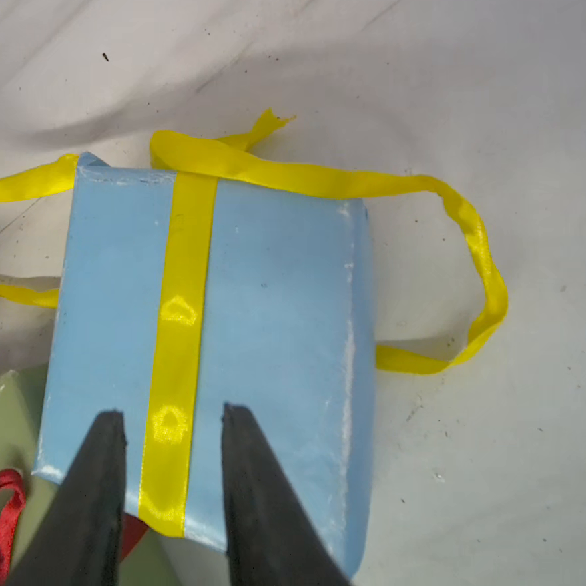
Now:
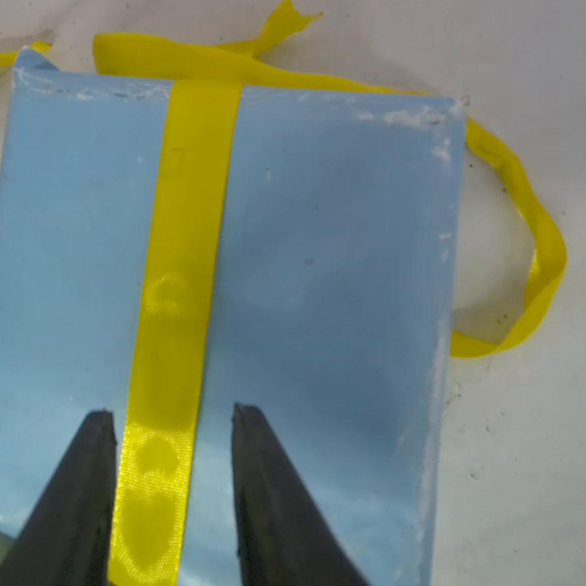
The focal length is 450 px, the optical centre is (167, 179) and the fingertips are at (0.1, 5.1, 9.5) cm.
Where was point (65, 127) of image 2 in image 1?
[109, 203]
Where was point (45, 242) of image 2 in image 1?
[95, 281]
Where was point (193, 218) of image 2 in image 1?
[190, 260]
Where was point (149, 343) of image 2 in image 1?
[164, 343]
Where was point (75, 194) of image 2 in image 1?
[115, 248]
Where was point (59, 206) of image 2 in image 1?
[104, 257]
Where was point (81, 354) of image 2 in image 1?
[120, 356]
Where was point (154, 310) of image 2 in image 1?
[168, 319]
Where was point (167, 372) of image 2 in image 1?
[176, 365]
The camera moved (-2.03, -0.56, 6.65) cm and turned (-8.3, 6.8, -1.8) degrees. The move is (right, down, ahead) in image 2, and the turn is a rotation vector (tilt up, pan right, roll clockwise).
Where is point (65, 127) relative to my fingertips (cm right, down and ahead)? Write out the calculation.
Match in image 1: (109, 203)
Lens distortion: small, but non-square pixels can throw off triangulation
Depth ≈ 13.5 cm
Right of the camera ≈ -3.1 cm
Down from the camera ≈ -1.4 cm
Offset = (right, down, depth) - fingertips = (-3.1, -1.4, 13.5) - (0.1, 5.1, 9.5) = (-3.2, -6.5, 4.0) cm
Would the fingertips close on that exact spot? no
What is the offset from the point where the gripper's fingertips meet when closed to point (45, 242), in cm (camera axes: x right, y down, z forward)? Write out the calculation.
Match in image 1: (95, 281)
Lens distortion: small, but non-square pixels can throw off triangulation
Depth ≈ 13.4 cm
Right of the camera = (x - centre x) × depth / focal length = (45 - 167) × 13.4 / 450 = -3.6 cm
Down from the camera = (y - centre y) × depth / focal length = (242 - 179) × 13.4 / 450 = 1.9 cm
Offset = (right, down, depth) - fingertips = (-3.6, 1.9, 13.4) - (0.1, 5.1, 9.5) = (-3.7, -3.2, 3.9) cm
Would the fingertips close on that exact spot? no
